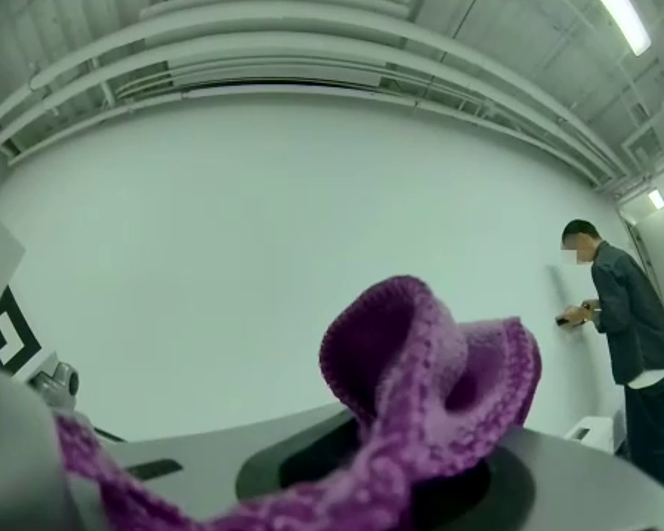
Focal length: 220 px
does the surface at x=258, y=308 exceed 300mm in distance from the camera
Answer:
Yes.
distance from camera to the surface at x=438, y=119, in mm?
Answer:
I'd say 1395mm.
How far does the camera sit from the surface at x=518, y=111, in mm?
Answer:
I'd say 1122mm.
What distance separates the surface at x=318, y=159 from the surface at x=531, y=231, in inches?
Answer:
Somewhere around 50.7in.
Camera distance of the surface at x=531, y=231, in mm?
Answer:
The surface at x=531, y=231 sits about 1019mm away.
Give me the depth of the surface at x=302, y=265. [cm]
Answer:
The depth is 80.8cm.
